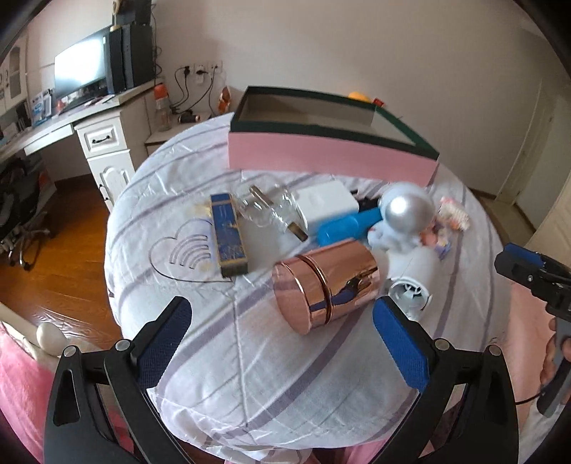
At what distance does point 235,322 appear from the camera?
0.13m

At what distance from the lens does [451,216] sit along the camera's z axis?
0.677 feet

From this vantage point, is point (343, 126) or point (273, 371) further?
point (343, 126)

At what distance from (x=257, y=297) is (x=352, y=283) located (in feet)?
0.20

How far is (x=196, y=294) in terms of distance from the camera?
0.14m

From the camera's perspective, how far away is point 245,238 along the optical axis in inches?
6.86

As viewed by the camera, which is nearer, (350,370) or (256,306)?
(350,370)

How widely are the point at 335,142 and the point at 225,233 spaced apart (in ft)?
0.53

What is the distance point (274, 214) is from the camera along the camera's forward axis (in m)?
0.18

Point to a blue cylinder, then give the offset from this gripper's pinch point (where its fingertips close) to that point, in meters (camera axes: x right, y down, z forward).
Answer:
[344,228], offset (0.051, -0.039, 0.038)

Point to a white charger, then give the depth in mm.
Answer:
(327, 205), 179 mm

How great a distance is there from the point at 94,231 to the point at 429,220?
1562 millimetres

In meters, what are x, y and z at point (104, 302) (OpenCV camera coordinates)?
(-0.833, 0.321, 0.760)

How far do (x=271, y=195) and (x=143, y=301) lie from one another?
5.82 inches

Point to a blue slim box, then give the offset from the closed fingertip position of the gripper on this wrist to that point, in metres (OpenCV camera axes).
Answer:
(227, 234), offset (-0.039, -0.035, 0.028)

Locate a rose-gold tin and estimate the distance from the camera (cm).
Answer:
(327, 282), 10.8 cm

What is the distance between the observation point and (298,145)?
0.753ft

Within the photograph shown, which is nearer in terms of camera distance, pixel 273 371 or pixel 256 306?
pixel 273 371

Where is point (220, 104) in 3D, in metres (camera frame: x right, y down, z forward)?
(-0.342, -0.753, 1.074)

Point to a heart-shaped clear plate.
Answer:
[186, 250]

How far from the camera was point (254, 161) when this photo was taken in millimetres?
241

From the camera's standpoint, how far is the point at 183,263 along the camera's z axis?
151mm
